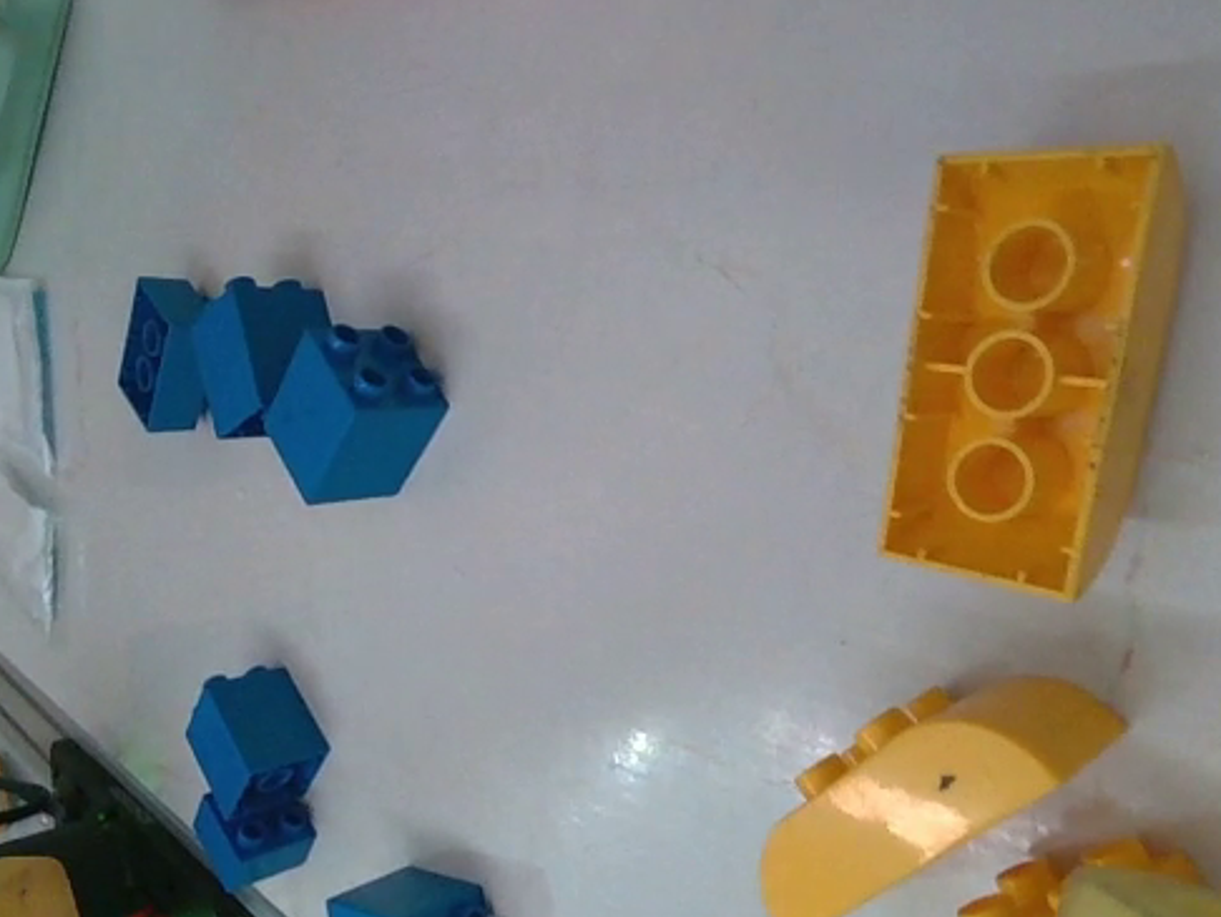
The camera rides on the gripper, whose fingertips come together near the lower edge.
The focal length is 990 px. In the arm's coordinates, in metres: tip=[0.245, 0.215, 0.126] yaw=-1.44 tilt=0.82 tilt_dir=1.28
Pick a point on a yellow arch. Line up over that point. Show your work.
Yellow arch: at (933, 795)
Spot straight below the gripper: (948, 711)
Error right in the picture ≈ -0.001 m
Error up in the picture ≈ -0.014 m
Picture right, in the arm's axes = (cos(yaw), sin(yaw)) = (cos(-1.44), sin(-1.44)) = (0.130, -0.991)
Picture up, in the arm's axes = (-sin(yaw), cos(yaw)) = (0.991, 0.130)
Move = error right × picture right + error up × picture up = -0.001 × (0.130, -0.991) + (-0.014) × (0.991, 0.130) = (-0.014, -0.001) m
Goal = tip + move = (0.245, 0.215) + (-0.014, -0.001) = (0.231, 0.214) m
Distance to move = √((-0.014)² + (-0.001)²) = 0.014 m
Lined up already (within 0.02 m)? 0.014 < 0.02, so yes
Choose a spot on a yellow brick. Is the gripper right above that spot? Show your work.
Yellow brick: at (1031, 370)
Spot straight below the gripper: (948, 711)
Error right in the picture ≈ 0.004 m
Error up in the picture ≈ 0.052 m
Picture right, in the arm's axes = (cos(yaw), sin(yaw)) = (cos(-1.44), sin(-1.44)) = (0.130, -0.991)
Picture up, in the arm's axes = (-sin(yaw), cos(yaw)) = (0.991, 0.130)
Move = error right × picture right + error up × picture up = 0.004 × (0.130, -0.991) + 0.052 × (0.991, 0.130) = (0.052, 0.003) m
Goal = tip + move = (0.245, 0.215) + (0.052, 0.003) = (0.297, 0.218) m
Distance to move = √(0.052² + 0.003²) = 0.052 m
Lined up (within 0.02 m)? 0.052 ≥ 0.02, so no
